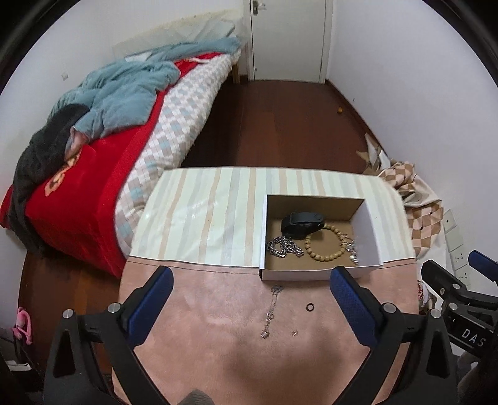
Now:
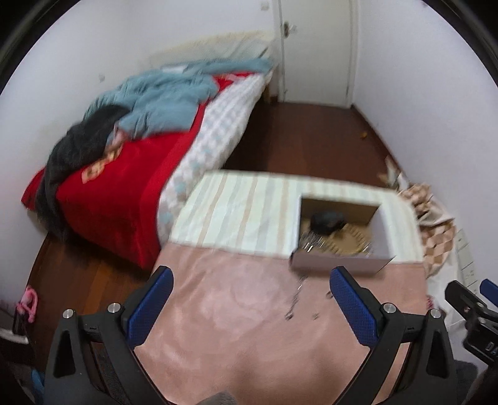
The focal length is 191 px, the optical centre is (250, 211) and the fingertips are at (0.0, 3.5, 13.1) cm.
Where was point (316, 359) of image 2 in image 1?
[299, 375]
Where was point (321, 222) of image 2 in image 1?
[296, 222]
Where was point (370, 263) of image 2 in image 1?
[354, 268]
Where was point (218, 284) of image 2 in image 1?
[185, 304]
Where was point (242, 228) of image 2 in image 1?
[204, 236]
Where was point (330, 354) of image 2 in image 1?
[314, 369]
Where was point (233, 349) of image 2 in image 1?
[211, 371]
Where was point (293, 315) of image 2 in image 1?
[269, 334]
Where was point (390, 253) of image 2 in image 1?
[378, 253]
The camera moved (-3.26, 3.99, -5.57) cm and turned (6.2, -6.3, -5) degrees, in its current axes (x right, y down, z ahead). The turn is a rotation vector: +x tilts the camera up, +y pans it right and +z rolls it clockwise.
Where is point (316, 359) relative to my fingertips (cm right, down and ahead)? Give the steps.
In image 1: (299, 375)
Lens distortion: too large to triangulate
Estimated depth ~ 21.7 cm
Right of the camera ~ 10.2 cm
Down from the camera ~ 22.9 cm
Offset = (right, down, depth) - fingertips = (10.2, 22.9, 21.7) - (0.0, 3.5, 13.1) = (10.2, 19.4, 8.6) cm
Between the fingers? no
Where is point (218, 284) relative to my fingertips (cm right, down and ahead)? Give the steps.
In image 1: (185, 304)
Lens distortion: too large to triangulate
Estimated depth ~ 31.5 cm
Right of the camera ~ -5.5 cm
Down from the camera ~ 12.9 cm
Offset = (right, down, depth) - fingertips = (-5.5, 12.9, 31.5) - (0.0, 3.5, 13.1) = (-5.5, 9.4, 18.4) cm
Between the fingers? no
